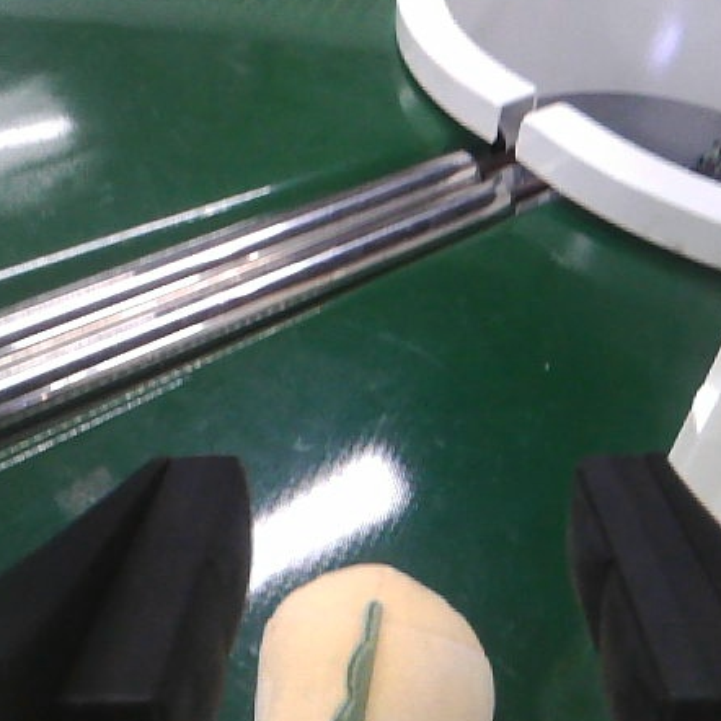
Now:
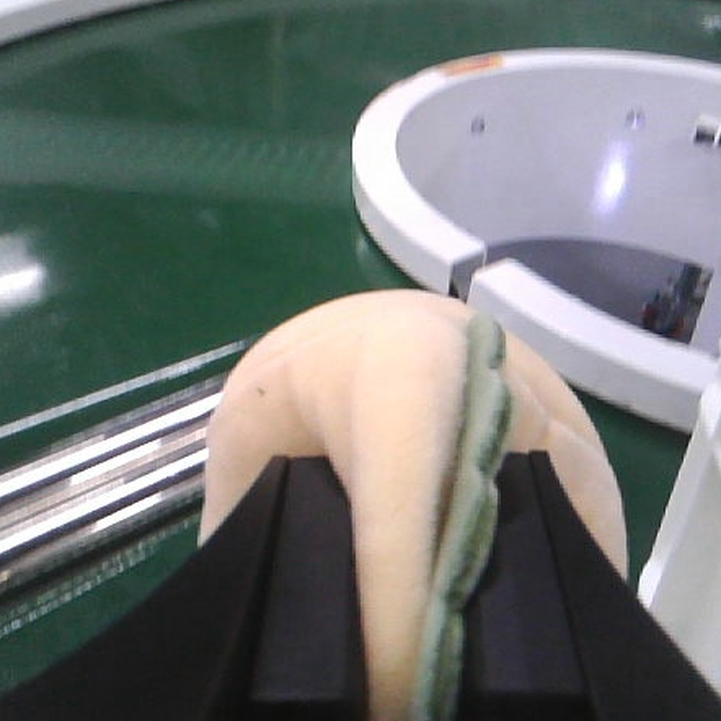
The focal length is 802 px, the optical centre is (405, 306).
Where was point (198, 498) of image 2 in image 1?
[245, 325]
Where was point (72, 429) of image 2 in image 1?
[119, 260]
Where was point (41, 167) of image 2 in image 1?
[73, 1]
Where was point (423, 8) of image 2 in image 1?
out of view
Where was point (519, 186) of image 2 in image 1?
[568, 37]
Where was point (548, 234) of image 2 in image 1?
[596, 90]
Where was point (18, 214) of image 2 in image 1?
[53, 49]
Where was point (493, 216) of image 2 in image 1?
[542, 66]
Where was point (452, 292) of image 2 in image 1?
[500, 140]
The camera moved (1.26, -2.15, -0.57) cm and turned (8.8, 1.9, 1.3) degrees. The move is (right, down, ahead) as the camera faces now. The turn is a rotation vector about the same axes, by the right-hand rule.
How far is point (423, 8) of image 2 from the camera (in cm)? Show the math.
Match in image 1: out of view, so can't triangulate
Depth ≈ 121.9 cm
